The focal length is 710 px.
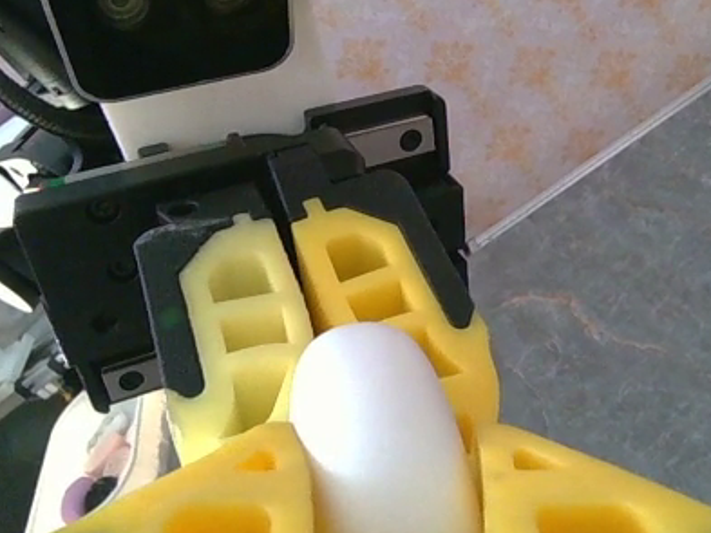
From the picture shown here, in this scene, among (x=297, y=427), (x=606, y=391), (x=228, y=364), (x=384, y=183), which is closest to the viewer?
(x=297, y=427)

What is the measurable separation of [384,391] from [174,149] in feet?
0.32

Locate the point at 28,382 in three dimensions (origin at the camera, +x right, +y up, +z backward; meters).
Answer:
(-0.583, -0.203, -1.327)

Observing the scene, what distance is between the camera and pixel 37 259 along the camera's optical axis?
148mm

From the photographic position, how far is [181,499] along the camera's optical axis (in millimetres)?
75

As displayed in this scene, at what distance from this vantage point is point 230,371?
0.12 metres

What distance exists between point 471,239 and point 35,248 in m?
0.69

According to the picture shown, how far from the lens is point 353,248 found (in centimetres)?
13.7

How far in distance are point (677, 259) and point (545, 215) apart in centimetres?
17.0

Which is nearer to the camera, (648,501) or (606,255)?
(648,501)

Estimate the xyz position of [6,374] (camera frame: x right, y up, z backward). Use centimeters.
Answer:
(-62.4, -19.1, -133.3)

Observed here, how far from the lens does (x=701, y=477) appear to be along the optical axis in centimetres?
45.9

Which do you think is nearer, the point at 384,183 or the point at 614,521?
the point at 614,521

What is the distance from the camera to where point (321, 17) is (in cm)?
69.2

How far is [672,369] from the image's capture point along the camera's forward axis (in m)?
0.52

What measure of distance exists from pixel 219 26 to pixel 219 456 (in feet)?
0.27

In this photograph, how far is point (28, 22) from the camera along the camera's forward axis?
0.20 metres

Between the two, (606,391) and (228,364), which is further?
(606,391)

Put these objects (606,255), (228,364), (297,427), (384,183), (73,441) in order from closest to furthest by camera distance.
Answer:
(297,427), (228,364), (384,183), (606,255), (73,441)

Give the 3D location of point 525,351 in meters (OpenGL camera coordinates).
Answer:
(0.151, -0.075, -0.629)

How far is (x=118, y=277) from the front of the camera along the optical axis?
158 mm

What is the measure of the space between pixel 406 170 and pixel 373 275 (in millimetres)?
57

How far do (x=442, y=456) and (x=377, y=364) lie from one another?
15 millimetres
